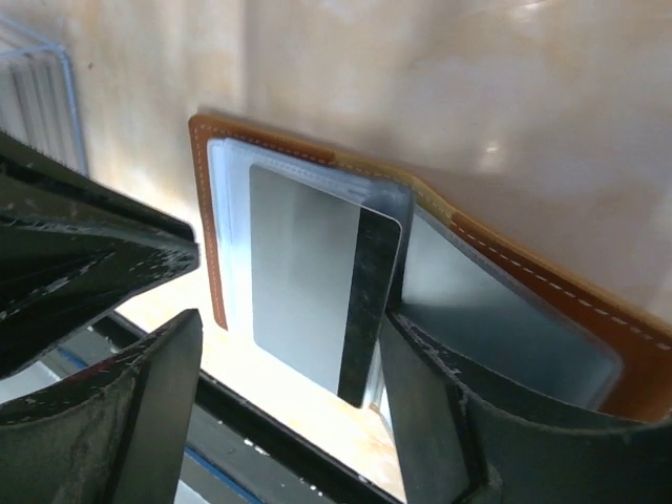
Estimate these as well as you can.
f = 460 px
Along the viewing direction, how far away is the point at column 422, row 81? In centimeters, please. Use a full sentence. The point at column 422, row 81 appears at a camera distance of 11.5 cm.
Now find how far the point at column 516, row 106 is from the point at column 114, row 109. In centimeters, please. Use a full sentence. A string stretched from the point at column 114, row 109 to the point at column 516, row 106 would measure 15.6 cm.
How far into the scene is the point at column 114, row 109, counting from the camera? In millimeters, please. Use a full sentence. Relative to the camera, the point at column 114, row 109 sits at a depth of 183 mm.
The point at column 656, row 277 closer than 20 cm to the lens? yes
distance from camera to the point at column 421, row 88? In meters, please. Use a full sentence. From the viewpoint of this photo, the point at column 421, row 88 is 0.116 m away.
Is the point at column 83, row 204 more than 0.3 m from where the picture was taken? no
